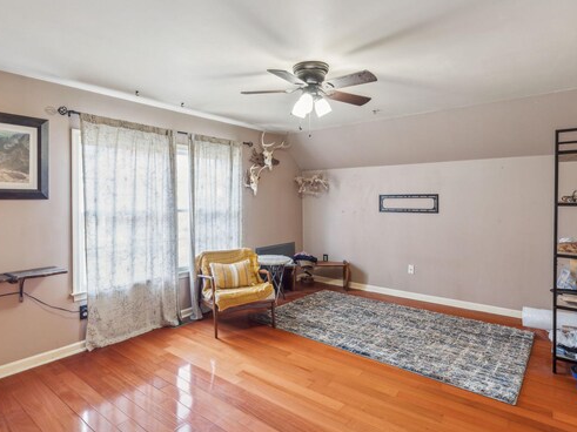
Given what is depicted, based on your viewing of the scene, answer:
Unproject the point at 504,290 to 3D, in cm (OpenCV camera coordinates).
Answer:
(268, 92, 452)

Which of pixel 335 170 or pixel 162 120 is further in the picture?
pixel 335 170

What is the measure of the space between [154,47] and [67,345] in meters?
2.74

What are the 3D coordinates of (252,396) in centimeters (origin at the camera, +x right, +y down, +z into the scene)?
(-27, 131, 256)

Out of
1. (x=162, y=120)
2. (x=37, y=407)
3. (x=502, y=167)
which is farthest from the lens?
(x=502, y=167)

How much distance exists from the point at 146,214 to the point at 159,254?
1.57 ft

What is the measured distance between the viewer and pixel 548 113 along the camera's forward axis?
371cm

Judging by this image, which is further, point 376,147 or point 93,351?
point 376,147

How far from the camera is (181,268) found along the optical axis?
415 centimetres

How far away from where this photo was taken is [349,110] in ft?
13.4

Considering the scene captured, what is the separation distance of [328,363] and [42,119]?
3285mm

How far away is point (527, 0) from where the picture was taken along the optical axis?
1.85m

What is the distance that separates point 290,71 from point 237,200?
230 centimetres

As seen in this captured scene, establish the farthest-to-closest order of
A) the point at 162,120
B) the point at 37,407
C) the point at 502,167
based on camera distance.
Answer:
the point at 502,167 → the point at 162,120 → the point at 37,407

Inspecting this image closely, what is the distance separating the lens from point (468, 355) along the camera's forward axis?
10.8ft

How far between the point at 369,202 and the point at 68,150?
4126mm

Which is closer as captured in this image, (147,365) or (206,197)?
(147,365)

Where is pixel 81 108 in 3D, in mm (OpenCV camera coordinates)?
(-1969, -1023, 3117)

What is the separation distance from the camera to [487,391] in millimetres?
2686

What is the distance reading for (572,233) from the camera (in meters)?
4.16

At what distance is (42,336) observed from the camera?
294 centimetres

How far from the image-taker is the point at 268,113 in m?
4.12

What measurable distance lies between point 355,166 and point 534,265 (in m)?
2.62
